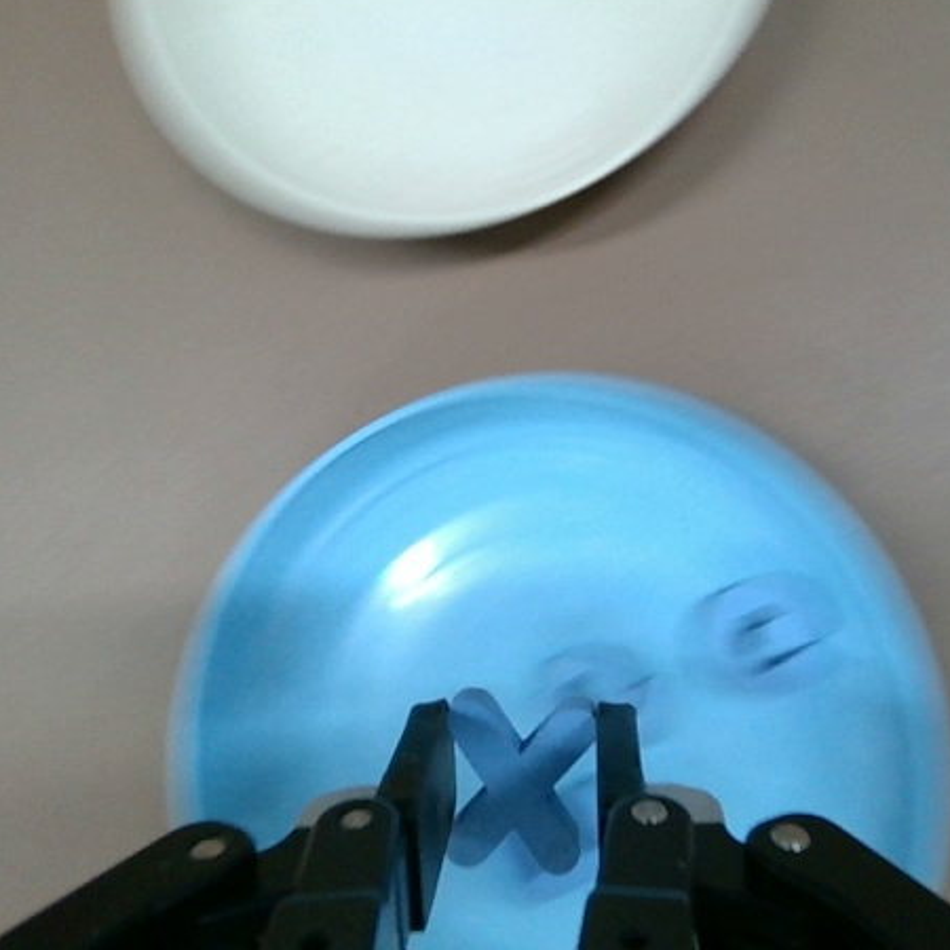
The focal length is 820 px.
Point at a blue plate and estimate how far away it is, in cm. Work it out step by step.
Pixel: (541, 543)
Endpoints: (213, 597), (925, 639)
Size in the image = √((925 − 213)² + (639 − 597)²) = 713 px
True size ≈ 19.2 cm
Distance = focal length × true size / size in the image = 820 × 19.2 / 713 = 22.1 cm
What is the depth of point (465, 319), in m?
0.242
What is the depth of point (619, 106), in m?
0.236
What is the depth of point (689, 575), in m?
0.220
